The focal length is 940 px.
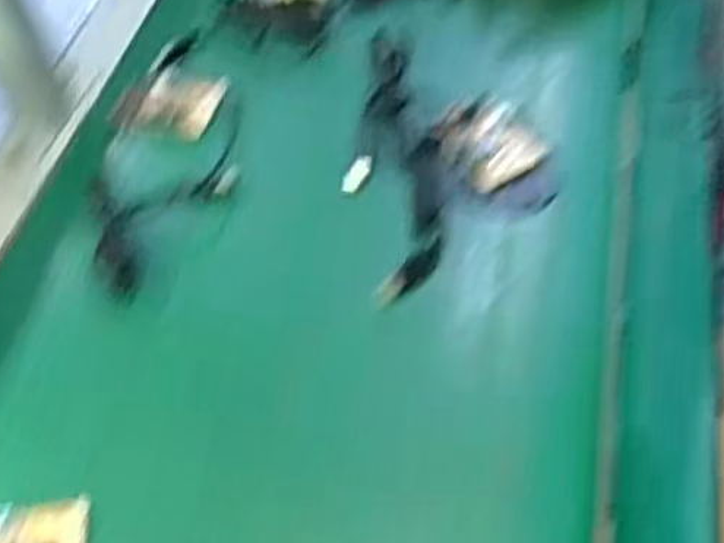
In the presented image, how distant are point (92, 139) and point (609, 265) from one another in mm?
389

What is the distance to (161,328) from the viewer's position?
59.0cm

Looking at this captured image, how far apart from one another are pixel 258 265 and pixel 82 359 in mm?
122

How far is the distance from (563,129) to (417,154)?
0.107m

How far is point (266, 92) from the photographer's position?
0.738 metres

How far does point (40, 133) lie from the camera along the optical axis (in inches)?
28.41

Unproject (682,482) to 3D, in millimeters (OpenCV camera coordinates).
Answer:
(163, 107, 473)

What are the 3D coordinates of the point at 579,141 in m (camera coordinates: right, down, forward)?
(0.154, -0.092, 0.658)

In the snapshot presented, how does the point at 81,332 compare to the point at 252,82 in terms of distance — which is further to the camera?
the point at 252,82

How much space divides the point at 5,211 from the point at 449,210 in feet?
1.045

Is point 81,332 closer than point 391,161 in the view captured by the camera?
Yes

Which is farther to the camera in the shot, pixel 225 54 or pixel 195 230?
pixel 225 54

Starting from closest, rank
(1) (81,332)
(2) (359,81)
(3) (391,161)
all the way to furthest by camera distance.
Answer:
(1) (81,332)
(3) (391,161)
(2) (359,81)

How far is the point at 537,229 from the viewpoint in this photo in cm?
61.7

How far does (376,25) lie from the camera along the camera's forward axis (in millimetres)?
784

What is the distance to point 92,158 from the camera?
69.7 cm

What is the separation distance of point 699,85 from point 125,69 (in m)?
0.451

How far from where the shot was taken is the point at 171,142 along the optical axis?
0.700 meters

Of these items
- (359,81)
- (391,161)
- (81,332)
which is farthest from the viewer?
(359,81)

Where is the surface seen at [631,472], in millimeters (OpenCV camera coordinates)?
(141, 105, 489)

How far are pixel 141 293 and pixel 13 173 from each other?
0.178 m

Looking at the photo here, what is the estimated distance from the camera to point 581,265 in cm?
59.2

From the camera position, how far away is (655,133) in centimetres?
66.3
